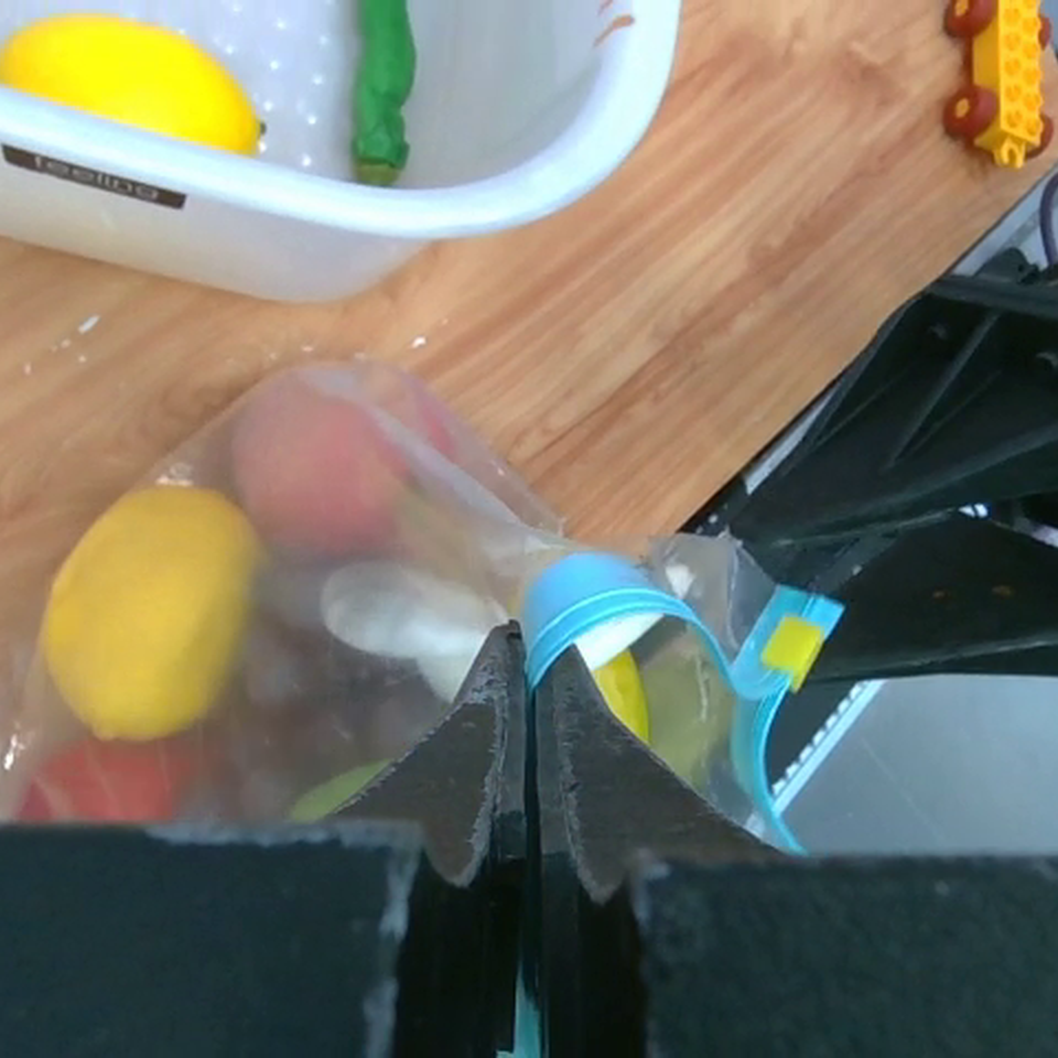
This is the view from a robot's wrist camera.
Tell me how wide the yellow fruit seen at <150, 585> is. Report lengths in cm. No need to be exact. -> 6 cm
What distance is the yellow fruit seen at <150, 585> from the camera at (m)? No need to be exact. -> 0.29 m
